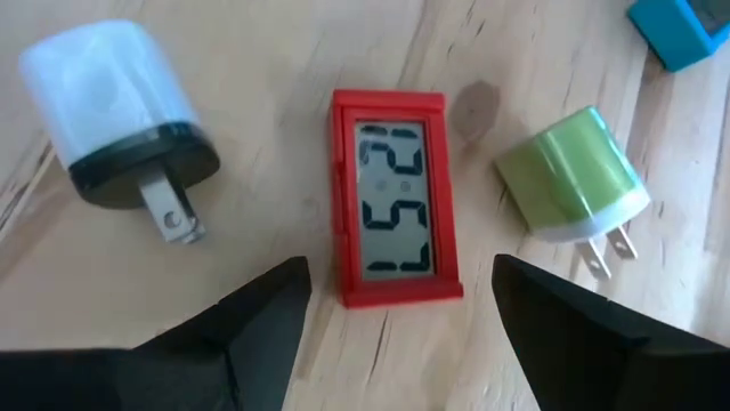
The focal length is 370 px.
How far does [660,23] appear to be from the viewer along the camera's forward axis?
14.6 cm

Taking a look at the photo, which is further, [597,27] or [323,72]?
[597,27]

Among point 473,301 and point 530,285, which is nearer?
point 530,285

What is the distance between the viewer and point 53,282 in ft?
0.30

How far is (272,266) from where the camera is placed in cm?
10.6

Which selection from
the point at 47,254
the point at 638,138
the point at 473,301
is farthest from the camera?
the point at 638,138

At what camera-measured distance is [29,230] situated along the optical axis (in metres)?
0.09

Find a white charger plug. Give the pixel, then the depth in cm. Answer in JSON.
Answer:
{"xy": [115, 114], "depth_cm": 7.4}

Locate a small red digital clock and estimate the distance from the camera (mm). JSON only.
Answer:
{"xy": [394, 199], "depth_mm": 103}

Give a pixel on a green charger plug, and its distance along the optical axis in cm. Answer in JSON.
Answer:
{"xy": [570, 171], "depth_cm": 10.0}

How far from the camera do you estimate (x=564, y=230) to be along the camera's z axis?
0.344ft

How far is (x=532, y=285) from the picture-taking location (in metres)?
0.09

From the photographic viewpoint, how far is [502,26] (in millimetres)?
136

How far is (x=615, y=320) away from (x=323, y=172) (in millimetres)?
81

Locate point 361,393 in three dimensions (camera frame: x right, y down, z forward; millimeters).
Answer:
(-3, 55, 107)

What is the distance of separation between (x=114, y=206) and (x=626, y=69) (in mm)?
184

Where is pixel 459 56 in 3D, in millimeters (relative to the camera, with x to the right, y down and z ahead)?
(30, -52, 130)

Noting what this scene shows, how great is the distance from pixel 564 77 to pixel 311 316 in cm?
12.6

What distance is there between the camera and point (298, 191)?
0.11 m

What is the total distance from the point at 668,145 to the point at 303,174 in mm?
146
